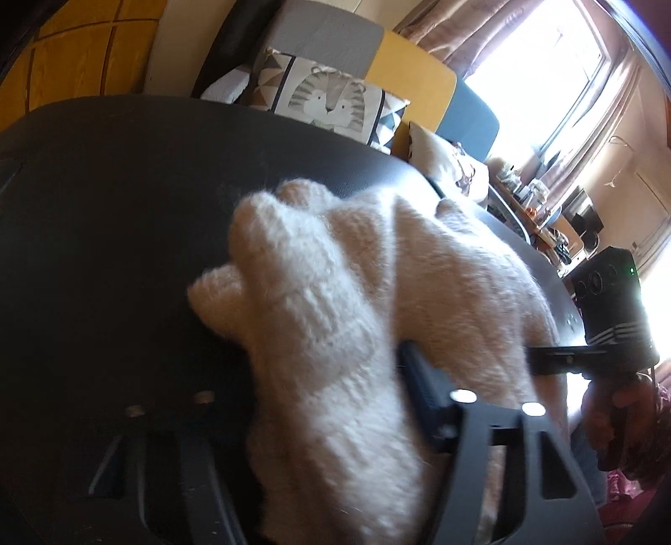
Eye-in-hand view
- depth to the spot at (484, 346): 91 millimeters
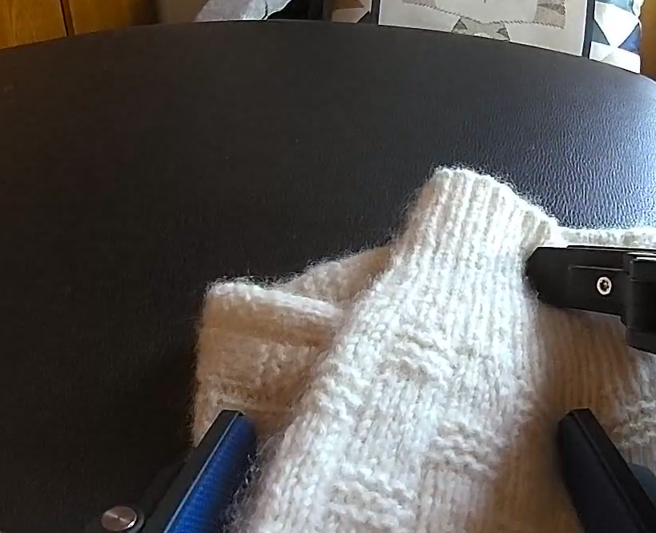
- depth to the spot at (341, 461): 87 millimeters
